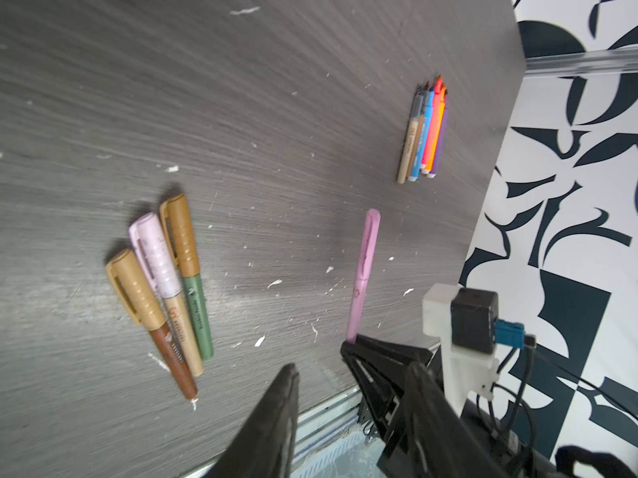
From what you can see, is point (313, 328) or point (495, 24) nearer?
point (313, 328)

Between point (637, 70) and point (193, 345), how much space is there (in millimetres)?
938

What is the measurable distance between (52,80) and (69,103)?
1.0 cm

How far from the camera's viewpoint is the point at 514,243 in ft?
2.111

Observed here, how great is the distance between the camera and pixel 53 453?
0.202m

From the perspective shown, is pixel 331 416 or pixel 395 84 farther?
pixel 331 416

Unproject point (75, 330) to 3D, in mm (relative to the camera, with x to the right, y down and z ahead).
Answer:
(-152, 53, 188)

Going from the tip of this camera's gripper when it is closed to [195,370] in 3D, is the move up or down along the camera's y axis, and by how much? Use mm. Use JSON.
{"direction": "down", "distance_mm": 56}

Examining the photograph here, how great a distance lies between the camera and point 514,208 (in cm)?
64.8

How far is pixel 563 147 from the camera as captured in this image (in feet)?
1.912

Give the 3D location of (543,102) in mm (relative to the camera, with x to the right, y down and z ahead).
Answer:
(575, -327, 615)

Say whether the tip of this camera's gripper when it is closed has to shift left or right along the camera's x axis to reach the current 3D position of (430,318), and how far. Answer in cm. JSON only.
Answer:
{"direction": "right", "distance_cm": 6.8}

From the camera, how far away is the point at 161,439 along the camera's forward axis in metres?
0.250

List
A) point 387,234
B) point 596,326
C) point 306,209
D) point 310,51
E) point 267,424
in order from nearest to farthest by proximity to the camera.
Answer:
point 267,424 < point 310,51 < point 306,209 < point 387,234 < point 596,326

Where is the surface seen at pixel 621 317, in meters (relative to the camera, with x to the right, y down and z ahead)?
(0.635, 0.155, 0.498)

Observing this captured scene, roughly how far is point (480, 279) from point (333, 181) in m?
0.612

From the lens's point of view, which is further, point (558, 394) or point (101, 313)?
point (558, 394)

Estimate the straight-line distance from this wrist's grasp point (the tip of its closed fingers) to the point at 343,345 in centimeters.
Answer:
17.0

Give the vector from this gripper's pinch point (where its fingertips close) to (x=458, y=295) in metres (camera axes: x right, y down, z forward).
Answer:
(0.086, -0.011, 0.079)

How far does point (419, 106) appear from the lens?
1.126 feet

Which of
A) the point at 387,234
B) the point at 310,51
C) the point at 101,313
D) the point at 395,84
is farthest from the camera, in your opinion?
the point at 387,234

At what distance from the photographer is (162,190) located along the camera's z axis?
0.194 metres

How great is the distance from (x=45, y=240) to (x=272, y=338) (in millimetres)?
195

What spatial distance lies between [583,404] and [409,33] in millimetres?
774

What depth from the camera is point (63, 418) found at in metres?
0.199

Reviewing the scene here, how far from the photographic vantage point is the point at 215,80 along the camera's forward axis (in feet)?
0.637

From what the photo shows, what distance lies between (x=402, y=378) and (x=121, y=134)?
0.253 m
